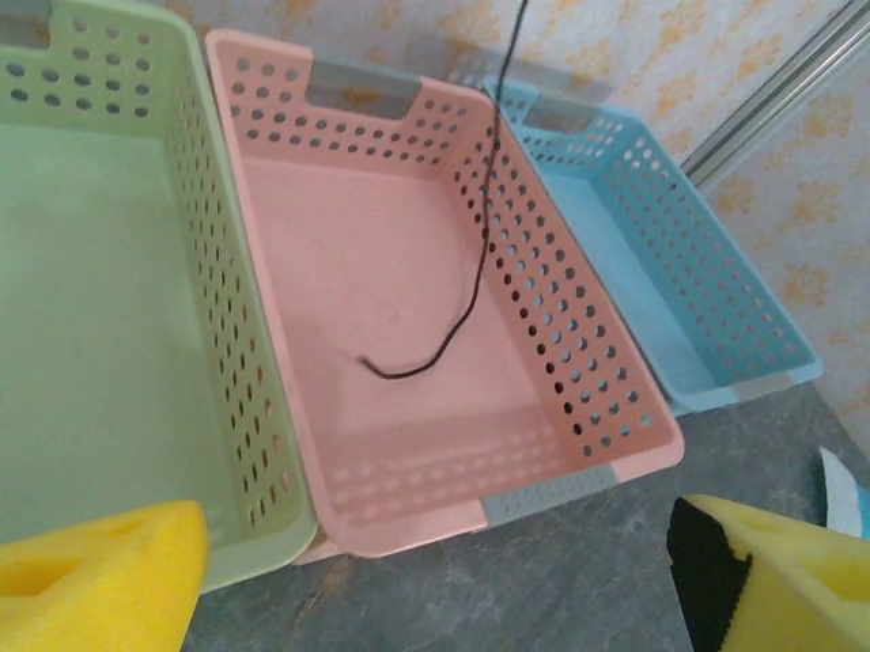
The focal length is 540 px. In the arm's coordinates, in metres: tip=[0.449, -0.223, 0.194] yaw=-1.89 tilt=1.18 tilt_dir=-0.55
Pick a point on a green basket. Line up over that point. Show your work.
Green basket: pixel (143, 393)
Spot straight below the gripper: (235, 650)
Gap right in the image ≈ -0.066 m
Gap up in the image ≈ 0.102 m
Image right, in the arm's axes = (cos(yaw), sin(yaw)) = (cos(-1.89), sin(-1.89)) = (-0.314, -0.949)
Image up, in the arm's axes = (-sin(yaw), cos(yaw)) = (0.949, -0.314)
Move = gap right × image right + gap up × image up = -0.066 × (-0.314, -0.949) + 0.102 × (0.949, -0.314) = (0.118, 0.031) m
Target = tip + move = (0.449, -0.223) + (0.118, 0.031) = (0.567, -0.192) m
Distance to move = √(0.118² + 0.031²) = 0.122 m
Already lined up (within 0.02 m)? 0.122 ≥ 0.02, so no
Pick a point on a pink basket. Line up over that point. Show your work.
Pink basket: pixel (538, 413)
Spot straight below the gripper: (235, 650)
Gap right in the image ≈ 0.167 m
Gap up in the image ≈ 0.148 m
Image right, in the arm's axes = (cos(yaw), sin(yaw)) = (cos(-1.89), sin(-1.89)) = (-0.314, -0.949)
Image up, in the arm's axes = (-sin(yaw), cos(yaw)) = (0.949, -0.314)
Move = gap right × image right + gap up × image up = 0.167 × (-0.314, -0.949) + 0.148 × (0.949, -0.314) = (0.088, -0.205) m
Target = tip + move = (0.449, -0.223) + (0.088, -0.205) = (0.537, -0.428) m
Distance to move = √(0.088² + (-0.205)²) = 0.223 m
Already lined up (within 0.02 m)? 0.223 ≥ 0.02, so no
